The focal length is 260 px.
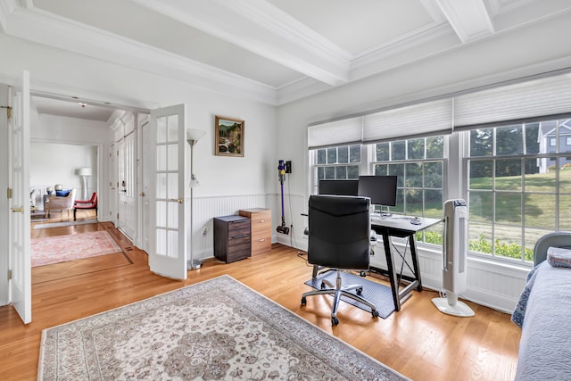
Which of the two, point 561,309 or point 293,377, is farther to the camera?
point 293,377

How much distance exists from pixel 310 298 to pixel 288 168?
238 cm

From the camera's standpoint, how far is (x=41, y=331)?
79.2 inches

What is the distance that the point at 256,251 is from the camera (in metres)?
4.00

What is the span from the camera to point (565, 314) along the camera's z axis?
1.04m

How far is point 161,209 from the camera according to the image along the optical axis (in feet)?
10.8

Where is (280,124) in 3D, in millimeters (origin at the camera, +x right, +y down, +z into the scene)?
(-88, -1188, 4672)

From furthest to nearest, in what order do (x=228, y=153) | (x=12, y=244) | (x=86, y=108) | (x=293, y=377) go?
(x=86, y=108), (x=228, y=153), (x=12, y=244), (x=293, y=377)

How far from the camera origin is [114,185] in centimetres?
650

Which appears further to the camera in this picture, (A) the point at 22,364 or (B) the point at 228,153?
(B) the point at 228,153

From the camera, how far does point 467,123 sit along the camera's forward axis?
2.58 metres

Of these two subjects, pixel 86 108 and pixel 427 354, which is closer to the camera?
pixel 427 354

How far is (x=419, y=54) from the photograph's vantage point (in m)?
2.77

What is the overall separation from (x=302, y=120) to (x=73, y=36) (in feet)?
9.66

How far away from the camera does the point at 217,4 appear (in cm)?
216

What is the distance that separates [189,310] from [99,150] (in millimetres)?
6301

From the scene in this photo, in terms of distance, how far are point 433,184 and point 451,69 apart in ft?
3.93

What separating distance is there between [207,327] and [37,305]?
5.68ft

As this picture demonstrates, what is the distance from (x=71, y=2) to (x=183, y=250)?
2.55m

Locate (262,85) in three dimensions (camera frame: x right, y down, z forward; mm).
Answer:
(-373, -1725, 4254)

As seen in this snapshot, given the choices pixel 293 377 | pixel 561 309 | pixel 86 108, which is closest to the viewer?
pixel 561 309

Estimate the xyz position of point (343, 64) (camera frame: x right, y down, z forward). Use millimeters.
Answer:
(747, -1608, 3318)

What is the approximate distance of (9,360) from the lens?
170 cm
